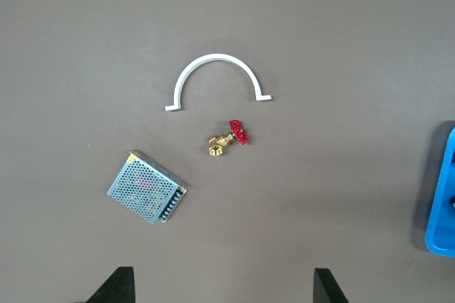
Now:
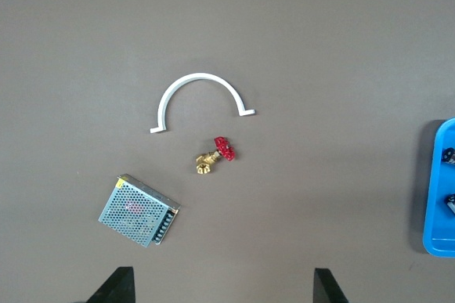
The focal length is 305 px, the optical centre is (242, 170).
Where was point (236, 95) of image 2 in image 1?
[254, 80]
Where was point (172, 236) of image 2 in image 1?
[179, 215]
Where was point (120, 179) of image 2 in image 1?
[131, 154]
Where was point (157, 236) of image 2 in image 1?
[164, 214]
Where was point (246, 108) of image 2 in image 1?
[263, 93]
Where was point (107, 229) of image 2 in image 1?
[115, 203]
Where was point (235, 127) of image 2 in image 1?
[250, 111]
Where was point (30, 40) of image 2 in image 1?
[50, 5]
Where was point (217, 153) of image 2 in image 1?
[231, 135]
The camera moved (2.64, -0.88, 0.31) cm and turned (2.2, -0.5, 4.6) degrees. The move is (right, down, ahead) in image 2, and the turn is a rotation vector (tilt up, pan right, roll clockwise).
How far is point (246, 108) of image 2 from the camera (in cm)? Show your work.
Same point in image 1: (263, 93)
Lens distortion: small
Corrected for the turn = (263, 93) rotated by (-2.2, 0.5, -4.6) degrees = (260, 104)
Shift in x = 260 − 246 = 14 px
Pixels from centre = 260 − 242 = 18 px
Depth = (focal length × move right − pixels from centre × move ahead) ÷ shift = (305 × 2.64 − 18 × 0.31) ÷ 14 = (805.2 − 5.58) ÷ 14 = 799.62 ÷ 14 = 57.1 cm
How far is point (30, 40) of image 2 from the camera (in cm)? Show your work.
Same point in image 1: (50, 5)
Lens distortion: small
Corrected for the turn = (50, 5) rotated by (-2.2, 0.5, -4.6) degrees = (45, 36)
Shift in x = 45 − 30 = 15 px
Pixels from centre = 45 − 242 = -197 px
Depth = (focal length × move right − pixels from centre × move ahead) ÷ shift = (305 × 2.64 − (-197) × 0.31) ÷ 15 = (805.2 − (-61.07)) ÷ 15 = 866.27 ÷ 15 = 57.8 cm
